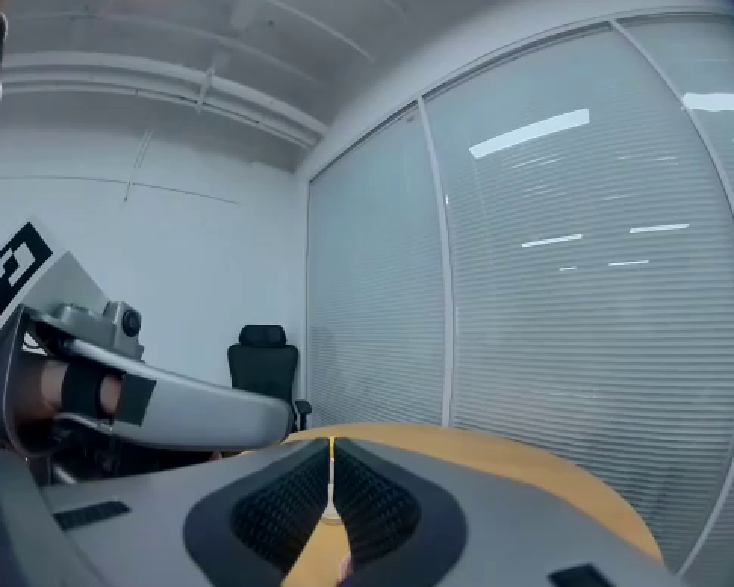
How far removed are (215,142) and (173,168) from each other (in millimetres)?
491

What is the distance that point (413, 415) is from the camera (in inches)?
39.07

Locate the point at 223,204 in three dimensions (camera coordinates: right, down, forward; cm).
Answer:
(-118.3, -78.7, 165.9)

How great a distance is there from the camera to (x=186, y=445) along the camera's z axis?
0.064m

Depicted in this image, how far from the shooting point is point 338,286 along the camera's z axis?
1492 mm

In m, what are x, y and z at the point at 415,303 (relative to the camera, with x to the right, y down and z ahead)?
(0.229, 0.045, 1.084)

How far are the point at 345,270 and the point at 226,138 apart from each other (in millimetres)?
1804

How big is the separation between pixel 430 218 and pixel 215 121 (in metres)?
2.243

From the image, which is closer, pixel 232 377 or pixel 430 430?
pixel 430 430

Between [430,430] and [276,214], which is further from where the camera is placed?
[276,214]

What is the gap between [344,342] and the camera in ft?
4.566

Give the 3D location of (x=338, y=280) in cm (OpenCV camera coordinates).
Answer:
(-18.7, -8.6, 149.9)

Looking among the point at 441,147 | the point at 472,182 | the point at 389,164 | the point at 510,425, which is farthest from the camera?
the point at 389,164

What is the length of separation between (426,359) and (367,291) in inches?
20.05

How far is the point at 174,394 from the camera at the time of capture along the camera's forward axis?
6.6 cm

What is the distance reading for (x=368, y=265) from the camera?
1.326m

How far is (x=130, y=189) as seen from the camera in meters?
1.143

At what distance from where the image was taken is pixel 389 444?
2.264 ft

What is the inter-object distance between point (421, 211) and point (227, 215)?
61.04 inches

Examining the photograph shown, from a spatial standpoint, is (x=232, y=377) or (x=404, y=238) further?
(x=232, y=377)

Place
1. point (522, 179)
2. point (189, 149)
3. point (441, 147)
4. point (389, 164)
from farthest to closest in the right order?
point (189, 149), point (389, 164), point (441, 147), point (522, 179)

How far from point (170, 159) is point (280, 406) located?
7.705ft

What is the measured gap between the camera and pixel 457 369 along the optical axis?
2.967ft
